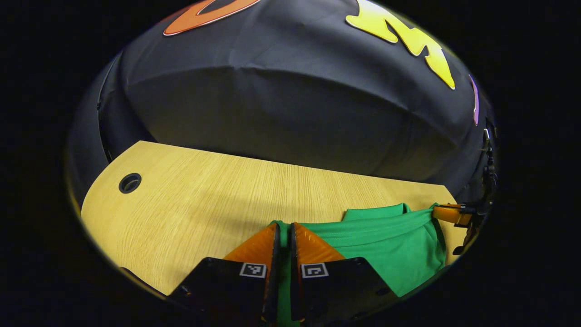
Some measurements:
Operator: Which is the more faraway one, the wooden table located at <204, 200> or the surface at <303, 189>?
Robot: the surface at <303, 189>
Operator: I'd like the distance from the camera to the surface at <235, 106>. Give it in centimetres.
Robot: approx. 18.2 cm
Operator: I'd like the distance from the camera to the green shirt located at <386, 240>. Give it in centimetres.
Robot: approx. 15.5 cm
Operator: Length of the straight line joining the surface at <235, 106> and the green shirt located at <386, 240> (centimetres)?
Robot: approx. 31.7 cm
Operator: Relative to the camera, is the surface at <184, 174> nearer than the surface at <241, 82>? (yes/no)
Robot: no
